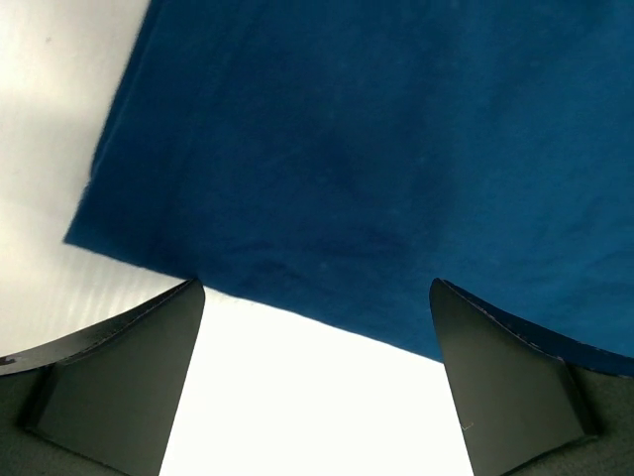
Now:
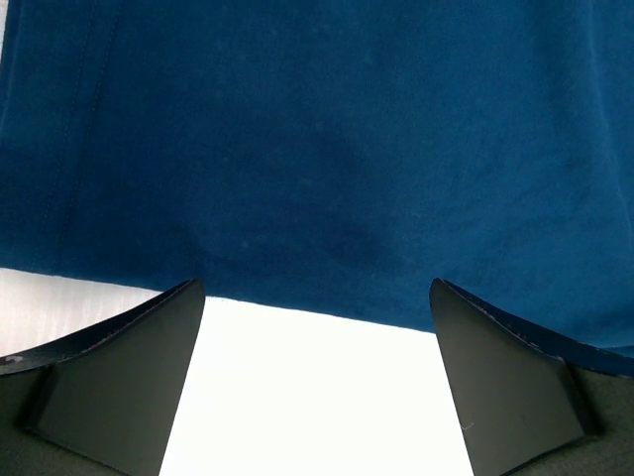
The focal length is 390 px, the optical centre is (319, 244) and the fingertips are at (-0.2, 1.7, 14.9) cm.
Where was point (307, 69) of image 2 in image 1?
[423, 103]
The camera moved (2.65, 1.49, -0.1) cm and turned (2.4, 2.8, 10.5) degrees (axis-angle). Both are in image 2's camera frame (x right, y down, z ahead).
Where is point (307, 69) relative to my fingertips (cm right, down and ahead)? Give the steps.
In image 1: (423, 103)
Lens distortion: small
Corrected for the turn = (423, 103) rotated by (-2.4, -2.8, -10.5) degrees = (376, 108)
Disparity in x = 376 - 307 = 69 px
Pixels from centre = 376 - 319 = 57 px
Depth = (focal length · move right - pixels from centre · move ahead) / disparity = (390 · 2.65 - 57 · (-0.1)) / 69 = (1033.5 - (-5.7)) / 69 = 1039.2 / 69 = 15.1 cm
Right of the camera = (x - centre x) · depth / focal length = (307 - 319) · 15.1 / 390 = -0.5 cm
Down from the camera = (y - centre y) · depth / focal length = (69 - 244) · 15.1 / 390 = -6.8 cm
Offset = (right, down, depth) - fingertips = (-0.5, -6.8, 15.1) - (-0.2, 1.7, 14.9) = (-0.3, -8.5, 0.2) cm
If I closed now, would that point be between the fingertips? no
